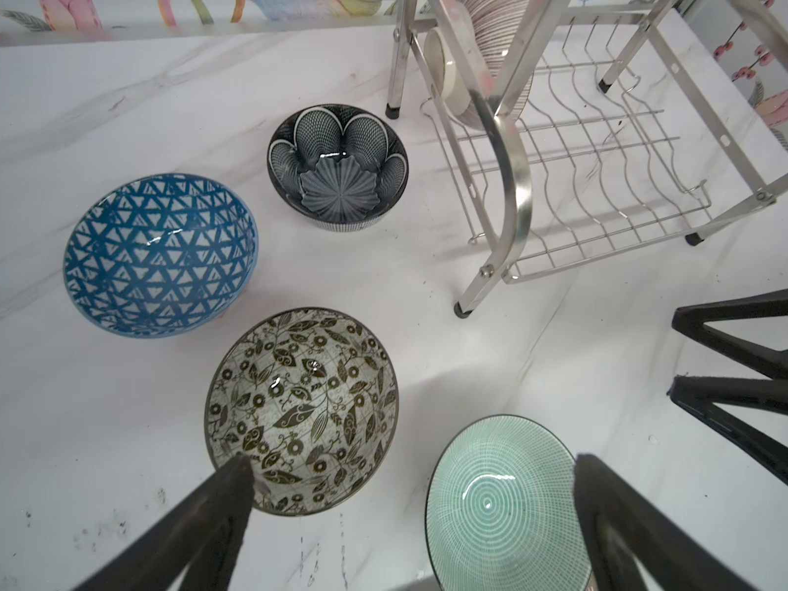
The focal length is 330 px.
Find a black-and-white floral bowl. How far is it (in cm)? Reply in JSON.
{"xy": [302, 410], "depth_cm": 25.3}
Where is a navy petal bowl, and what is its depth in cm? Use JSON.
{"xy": [339, 166], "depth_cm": 32.3}
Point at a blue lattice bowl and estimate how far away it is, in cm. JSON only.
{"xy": [159, 252], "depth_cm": 26.8}
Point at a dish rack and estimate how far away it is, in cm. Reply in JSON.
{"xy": [511, 173], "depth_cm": 18.6}
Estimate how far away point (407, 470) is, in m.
0.26
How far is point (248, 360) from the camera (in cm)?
22.7
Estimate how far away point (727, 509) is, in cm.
29.4
